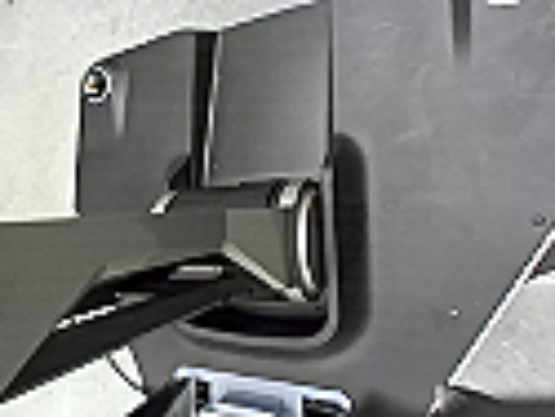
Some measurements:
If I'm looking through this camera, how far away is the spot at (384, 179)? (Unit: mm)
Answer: 404 mm
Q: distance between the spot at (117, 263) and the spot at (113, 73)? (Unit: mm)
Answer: 487 mm
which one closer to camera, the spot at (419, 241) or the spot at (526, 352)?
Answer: the spot at (419, 241)
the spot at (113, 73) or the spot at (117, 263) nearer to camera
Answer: the spot at (117, 263)
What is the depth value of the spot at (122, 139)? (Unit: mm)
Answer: 591 mm
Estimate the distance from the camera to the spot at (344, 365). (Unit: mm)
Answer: 403 mm
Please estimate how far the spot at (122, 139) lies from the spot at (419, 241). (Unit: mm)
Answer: 442 mm
